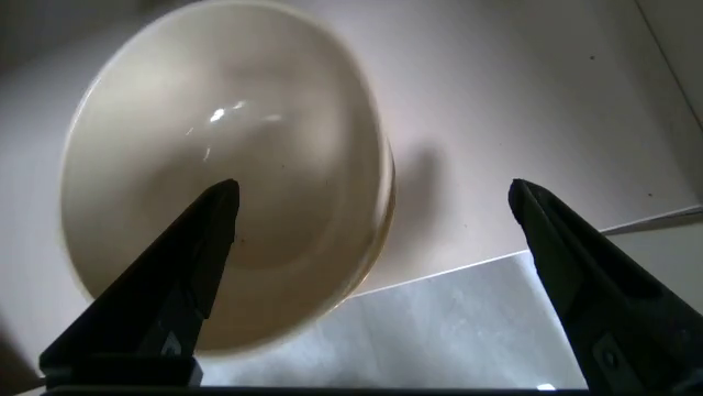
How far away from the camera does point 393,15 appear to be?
0.757ft

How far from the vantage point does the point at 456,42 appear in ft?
0.717

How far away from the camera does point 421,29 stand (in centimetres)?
22.6

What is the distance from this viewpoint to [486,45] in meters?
0.213

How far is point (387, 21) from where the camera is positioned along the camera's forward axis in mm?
231

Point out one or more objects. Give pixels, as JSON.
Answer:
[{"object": "bowl", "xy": [220, 175]}]

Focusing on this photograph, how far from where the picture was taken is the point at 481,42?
0.214m

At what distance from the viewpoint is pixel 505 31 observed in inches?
8.33
